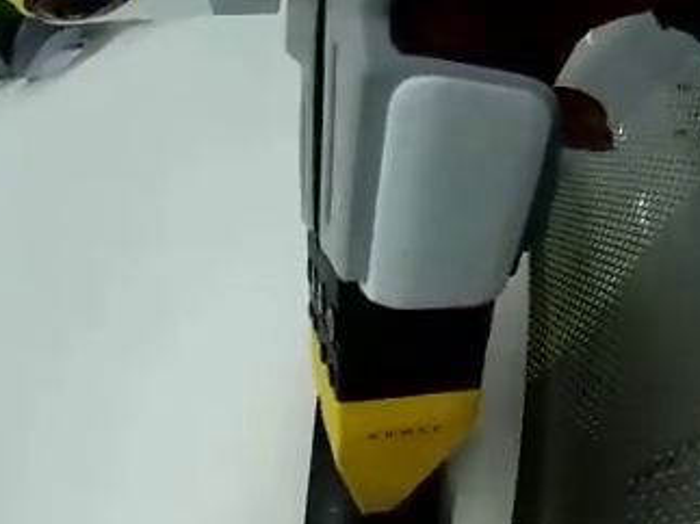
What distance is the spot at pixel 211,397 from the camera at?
0.149 meters
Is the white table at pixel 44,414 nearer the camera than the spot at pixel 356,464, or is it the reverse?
the spot at pixel 356,464
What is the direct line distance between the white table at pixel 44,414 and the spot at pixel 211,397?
0.076 meters
